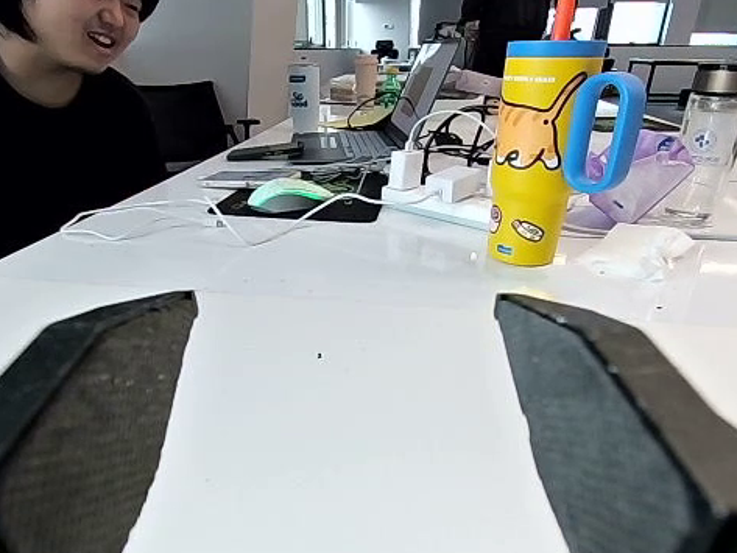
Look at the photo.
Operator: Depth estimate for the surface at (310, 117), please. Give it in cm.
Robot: 124.4 cm
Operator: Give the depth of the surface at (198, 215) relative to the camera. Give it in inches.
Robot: 25.1 in
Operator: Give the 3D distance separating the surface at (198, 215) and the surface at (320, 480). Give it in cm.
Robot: 48.8 cm
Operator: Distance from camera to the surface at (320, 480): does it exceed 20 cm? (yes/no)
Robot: yes
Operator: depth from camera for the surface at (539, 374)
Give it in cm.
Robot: 8.2 cm
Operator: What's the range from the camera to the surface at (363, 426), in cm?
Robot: 27.6 cm
